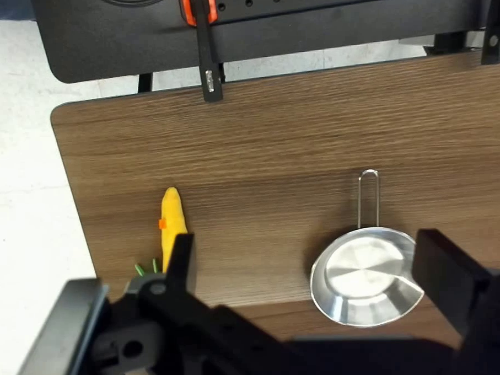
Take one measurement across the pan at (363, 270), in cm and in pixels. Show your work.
True span ≈ 12.2 cm
Opposite edges: (309, 283), (404, 232)
Span in the image = √((404 − 309)² + (283 − 232)²) = 108 px
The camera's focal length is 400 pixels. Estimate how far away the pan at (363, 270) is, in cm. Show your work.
Distance = focal length × true span ÷ span in the image = 400 × 12.2 ÷ 108 = 45.2 cm
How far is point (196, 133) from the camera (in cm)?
42.6
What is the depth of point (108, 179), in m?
0.45
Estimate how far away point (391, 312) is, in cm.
48.8
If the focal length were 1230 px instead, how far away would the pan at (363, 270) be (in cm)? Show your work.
Distance = focal length × true span ÷ span in the image = 1230 × 12.2 ÷ 108 = 138.9 cm
